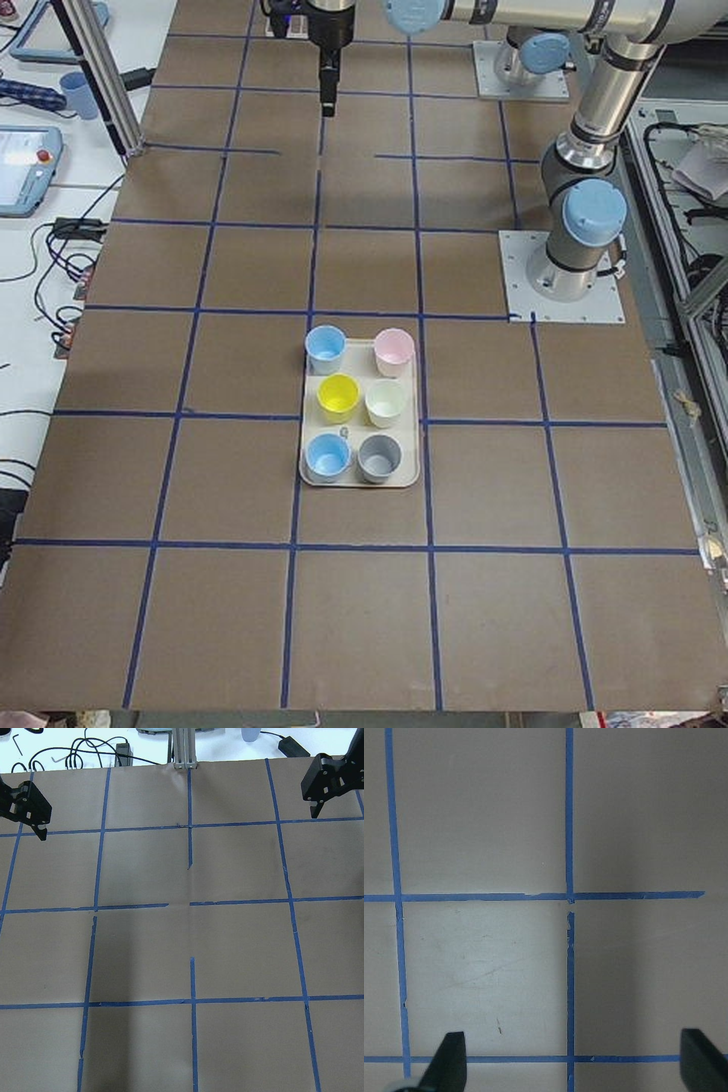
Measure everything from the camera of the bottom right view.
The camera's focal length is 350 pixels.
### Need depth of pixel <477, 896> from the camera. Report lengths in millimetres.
The distance from the camera to pixel <477, 896> is 491 mm.

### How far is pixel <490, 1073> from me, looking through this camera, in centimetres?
Measured from the camera, pixel <490, 1073> is 51.9 cm away.

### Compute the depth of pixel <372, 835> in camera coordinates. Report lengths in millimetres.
From where the picture was taken, pixel <372, 835> is about 482 mm away.

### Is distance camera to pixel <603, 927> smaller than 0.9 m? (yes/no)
yes

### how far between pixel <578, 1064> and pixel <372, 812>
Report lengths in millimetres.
The straight-line distance between pixel <578, 1064> and pixel <372, 812> is 461 mm.

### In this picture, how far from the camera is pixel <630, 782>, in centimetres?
The camera is separated from pixel <630, 782> by 47.3 cm.

